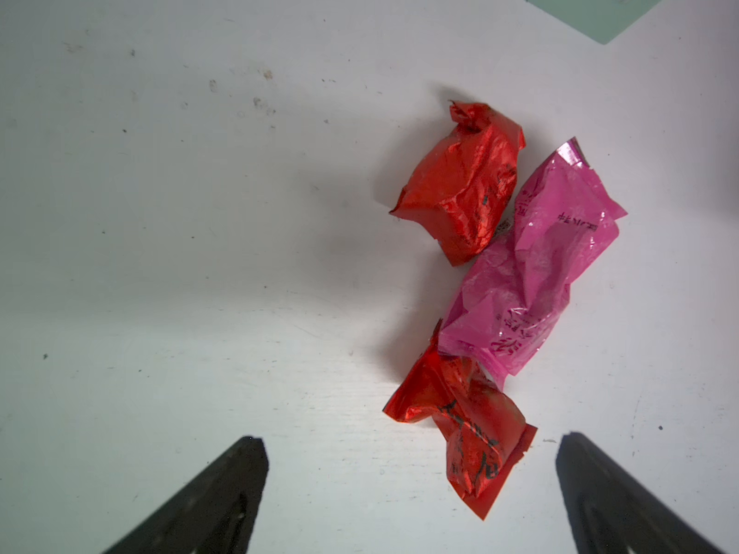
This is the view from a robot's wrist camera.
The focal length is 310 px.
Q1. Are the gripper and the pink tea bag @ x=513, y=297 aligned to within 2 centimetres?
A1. Nope

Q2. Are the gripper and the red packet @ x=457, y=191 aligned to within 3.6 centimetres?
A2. Nope

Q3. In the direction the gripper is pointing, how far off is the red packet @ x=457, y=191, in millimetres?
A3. Roughly 92 millimetres

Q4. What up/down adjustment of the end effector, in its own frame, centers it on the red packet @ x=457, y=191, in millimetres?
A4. 53 millimetres up

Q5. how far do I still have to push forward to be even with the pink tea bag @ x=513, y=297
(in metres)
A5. Roughly 0.07 metres

